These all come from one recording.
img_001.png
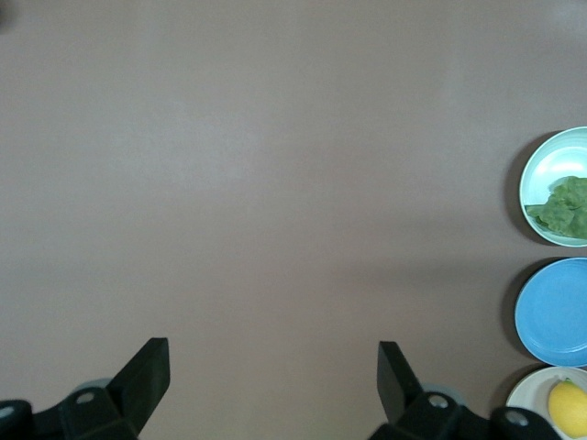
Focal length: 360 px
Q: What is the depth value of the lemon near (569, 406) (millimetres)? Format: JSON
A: {"answer_mm": 604}
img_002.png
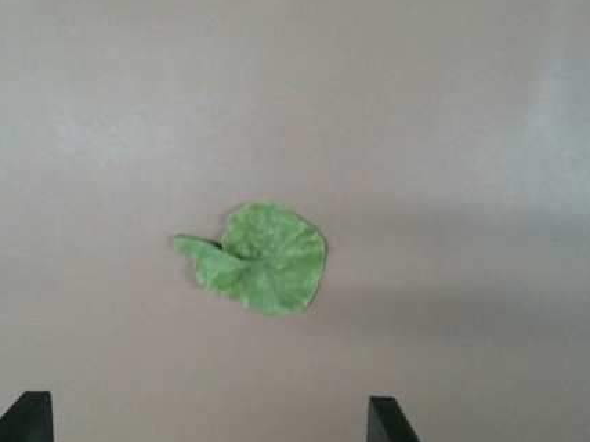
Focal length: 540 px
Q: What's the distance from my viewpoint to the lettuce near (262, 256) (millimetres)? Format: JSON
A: {"answer_mm": 518}
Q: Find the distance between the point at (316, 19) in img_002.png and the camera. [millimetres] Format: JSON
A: {"answer_mm": 507}
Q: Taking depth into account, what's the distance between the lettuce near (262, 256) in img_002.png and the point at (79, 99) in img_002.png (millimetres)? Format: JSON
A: {"answer_mm": 234}
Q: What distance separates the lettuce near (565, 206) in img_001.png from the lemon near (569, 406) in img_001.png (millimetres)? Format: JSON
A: {"answer_mm": 341}
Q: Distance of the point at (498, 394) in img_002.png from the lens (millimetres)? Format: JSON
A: {"answer_mm": 548}
